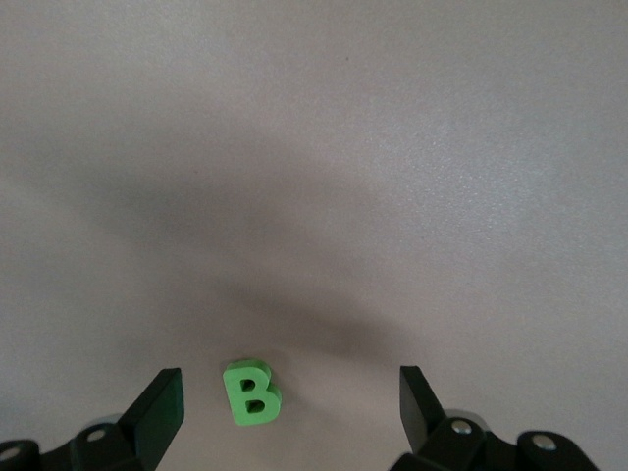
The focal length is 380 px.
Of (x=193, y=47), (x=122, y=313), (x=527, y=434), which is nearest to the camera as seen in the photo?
(x=527, y=434)

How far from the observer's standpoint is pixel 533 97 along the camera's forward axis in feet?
0.535

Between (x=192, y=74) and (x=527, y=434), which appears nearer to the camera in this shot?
(x=527, y=434)

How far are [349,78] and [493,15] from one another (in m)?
0.065

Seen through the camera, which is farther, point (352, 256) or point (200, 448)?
point (200, 448)

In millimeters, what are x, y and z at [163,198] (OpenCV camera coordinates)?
(-73, -18, 180)

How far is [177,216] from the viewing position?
0.180m

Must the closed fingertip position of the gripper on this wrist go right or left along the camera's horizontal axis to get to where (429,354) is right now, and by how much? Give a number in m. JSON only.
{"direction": "right", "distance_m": 0.065}

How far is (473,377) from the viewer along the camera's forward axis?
0.183 metres

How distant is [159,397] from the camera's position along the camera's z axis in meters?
0.127

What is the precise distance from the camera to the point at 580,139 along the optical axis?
0.539 ft

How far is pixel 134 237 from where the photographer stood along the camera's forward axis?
183mm

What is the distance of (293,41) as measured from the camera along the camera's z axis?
6.52 inches

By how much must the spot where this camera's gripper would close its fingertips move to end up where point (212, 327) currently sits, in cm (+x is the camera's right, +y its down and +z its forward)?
(-4.1, -1.5, 2.4)

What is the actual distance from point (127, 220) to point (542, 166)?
19.3cm

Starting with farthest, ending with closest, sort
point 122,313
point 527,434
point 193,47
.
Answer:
point 122,313, point 193,47, point 527,434

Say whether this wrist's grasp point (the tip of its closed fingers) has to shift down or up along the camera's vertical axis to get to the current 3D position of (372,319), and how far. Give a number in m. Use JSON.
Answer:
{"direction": "up", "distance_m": 0.020}

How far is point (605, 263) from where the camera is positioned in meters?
0.171

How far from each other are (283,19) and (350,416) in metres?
0.190

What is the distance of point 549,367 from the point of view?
0.591 ft

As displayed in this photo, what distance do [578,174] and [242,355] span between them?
0.582 ft

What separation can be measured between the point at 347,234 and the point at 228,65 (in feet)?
0.305

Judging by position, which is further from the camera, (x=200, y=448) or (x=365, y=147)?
(x=200, y=448)

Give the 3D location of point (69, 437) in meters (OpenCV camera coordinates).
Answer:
(-0.133, 0.108, 0.203)

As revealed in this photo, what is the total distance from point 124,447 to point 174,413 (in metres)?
0.043

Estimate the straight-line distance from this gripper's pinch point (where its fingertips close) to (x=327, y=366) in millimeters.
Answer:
29

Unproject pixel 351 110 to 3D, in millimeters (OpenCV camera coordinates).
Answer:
(16, -56, 168)
